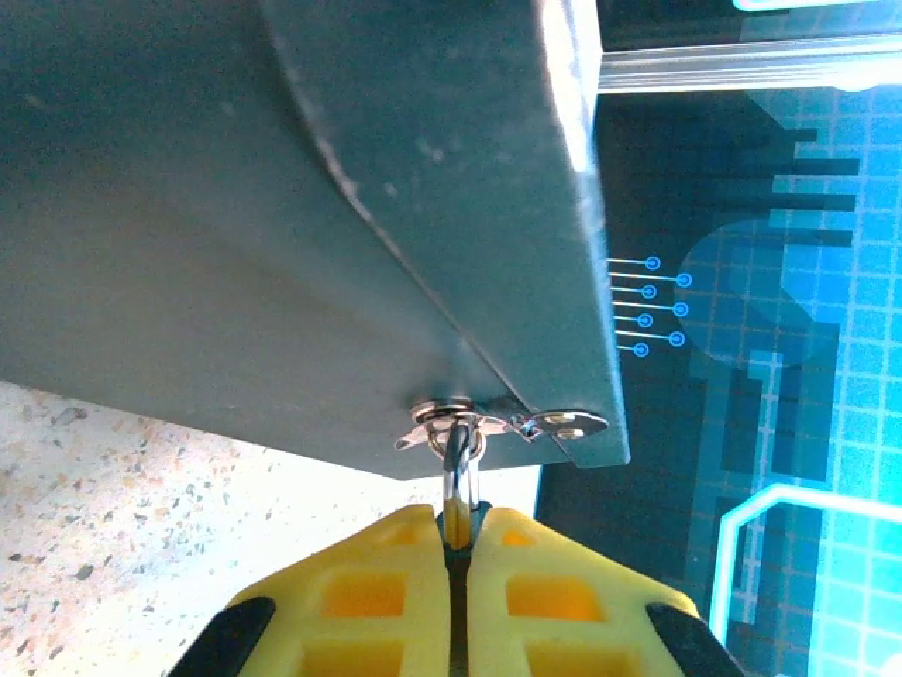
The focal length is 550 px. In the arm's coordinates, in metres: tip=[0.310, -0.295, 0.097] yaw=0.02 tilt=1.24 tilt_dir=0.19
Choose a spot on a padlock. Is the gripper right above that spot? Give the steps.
Padlock: pixel (458, 483)
Spot straight below the gripper: (99, 452)
Gap right in the image ≈ -0.002 m
Gap up in the image ≈ 0.013 m, ignoring height (the point only appears below the landing spot because of the viewpoint)
Image right, in the arm's axes = (cos(yaw), sin(yaw)) = (cos(0.02), sin(0.02)) = (1.000, 0.020)
Image up, in the arm's axes = (-sin(yaw), cos(yaw)) = (-0.020, 1.000)
Move = gap right × image right + gap up × image up = -0.002 × (1.000, 0.020) + 0.013 × (-0.020, 1.000) = (-0.002, 0.013) m
Target = tip + move = (0.310, -0.295) + (-0.002, 0.013) = (0.308, -0.282) m
Distance to move = √((-0.002)² + 0.013²) = 0.013 m
Lined up (within 0.02 m)? 0.013 < 0.02, so yes
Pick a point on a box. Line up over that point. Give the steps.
Box: pixel (282, 212)
Spot straight below the gripper: (99, 452)
Gap right in the image ≈ -0.031 m, ignoring height (the point only appears right of the landing spot because of the viewpoint)
Gap up in the image ≈ 0.057 m
Image right, in the arm's axes = (cos(yaw), sin(yaw)) = (cos(0.02), sin(0.02)) = (1.000, 0.020)
Image up, in the arm's axes = (-sin(yaw), cos(yaw)) = (-0.020, 1.000)
Move = gap right × image right + gap up × image up = -0.031 × (1.000, 0.020) + 0.057 × (-0.020, 1.000) = (-0.032, 0.056) m
Target = tip + move = (0.310, -0.295) + (-0.032, 0.056) = (0.278, -0.239) m
Distance to move = √((-0.032)² + 0.056²) = 0.064 m
Lined up already (within 0.02 m)? 0.064 ≥ 0.02, so no
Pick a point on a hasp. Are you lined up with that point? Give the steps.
Hasp: pixel (465, 416)
Spot straight below the gripper: (99, 452)
Gap right in the image ≈ 0.008 m
Gap up in the image ≈ 0.019 m
Image right, in the arm's axes = (cos(yaw), sin(yaw)) = (cos(0.02), sin(0.02)) = (1.000, 0.020)
Image up, in the arm's axes = (-sin(yaw), cos(yaw)) = (-0.020, 1.000)
Move = gap right × image right + gap up × image up = 0.008 × (1.000, 0.020) + 0.019 × (-0.020, 1.000) = (0.008, 0.019) m
Target = tip + move = (0.310, -0.295) + (0.008, 0.019) = (0.318, -0.276) m
Distance to move = √(0.008² + 0.019²) = 0.021 m
Lined up (within 0.02 m)? 0.021 ≥ 0.02, so no
